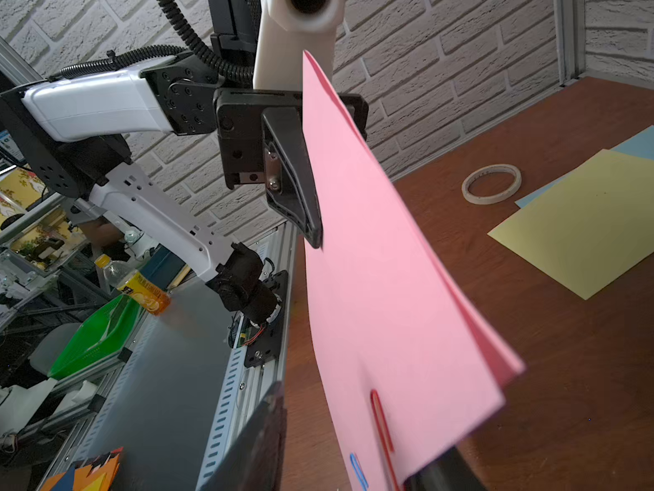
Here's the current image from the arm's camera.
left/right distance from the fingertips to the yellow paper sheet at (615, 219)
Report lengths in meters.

It comes to 0.327 m right.

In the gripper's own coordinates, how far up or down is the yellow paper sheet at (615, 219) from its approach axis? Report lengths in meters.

Go 0.048 m down.

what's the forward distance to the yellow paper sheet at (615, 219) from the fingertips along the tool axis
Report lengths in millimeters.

Something like 252 mm.

